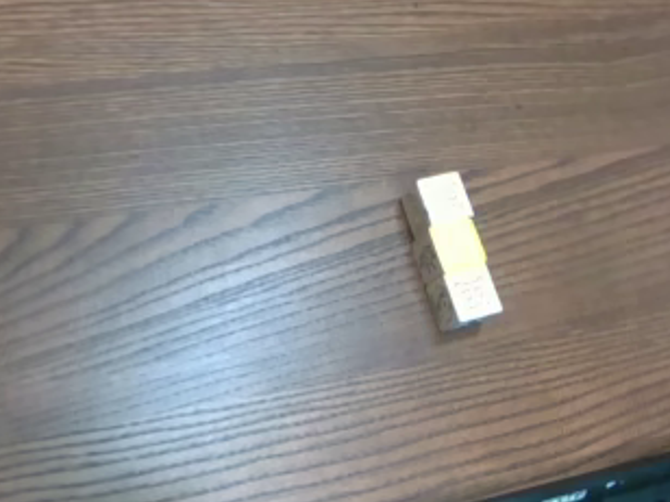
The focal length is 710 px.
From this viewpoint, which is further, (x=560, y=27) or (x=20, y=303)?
(x=560, y=27)

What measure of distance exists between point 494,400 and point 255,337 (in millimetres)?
153

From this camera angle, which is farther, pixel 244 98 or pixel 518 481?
pixel 244 98

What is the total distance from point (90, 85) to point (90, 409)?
199mm

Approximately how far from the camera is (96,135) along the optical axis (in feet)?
1.388

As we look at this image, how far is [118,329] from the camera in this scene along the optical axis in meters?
0.391

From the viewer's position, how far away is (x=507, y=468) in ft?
1.404

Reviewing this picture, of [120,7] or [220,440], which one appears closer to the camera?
[220,440]

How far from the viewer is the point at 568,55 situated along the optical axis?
539 mm

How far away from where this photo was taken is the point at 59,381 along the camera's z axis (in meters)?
0.374

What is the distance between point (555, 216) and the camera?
1.615 feet

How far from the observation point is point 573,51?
54.2cm

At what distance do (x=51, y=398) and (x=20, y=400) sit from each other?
1.6 cm

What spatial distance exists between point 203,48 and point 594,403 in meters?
0.339

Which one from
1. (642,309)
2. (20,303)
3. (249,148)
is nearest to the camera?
(20,303)

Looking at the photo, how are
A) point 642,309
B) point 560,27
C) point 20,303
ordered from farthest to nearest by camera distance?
point 560,27, point 642,309, point 20,303

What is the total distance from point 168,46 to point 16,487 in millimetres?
282

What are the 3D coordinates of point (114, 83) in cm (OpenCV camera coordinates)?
(-13.9, -10.5, 43.7)

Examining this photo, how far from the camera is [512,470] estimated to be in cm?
42.8

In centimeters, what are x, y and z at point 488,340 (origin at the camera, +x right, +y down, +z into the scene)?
(9.5, 5.6, 45.1)

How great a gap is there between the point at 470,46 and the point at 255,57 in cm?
15.8

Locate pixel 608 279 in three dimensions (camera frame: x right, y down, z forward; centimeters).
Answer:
(18.2, 1.9, 48.8)

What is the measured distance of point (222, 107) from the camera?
1.481 ft
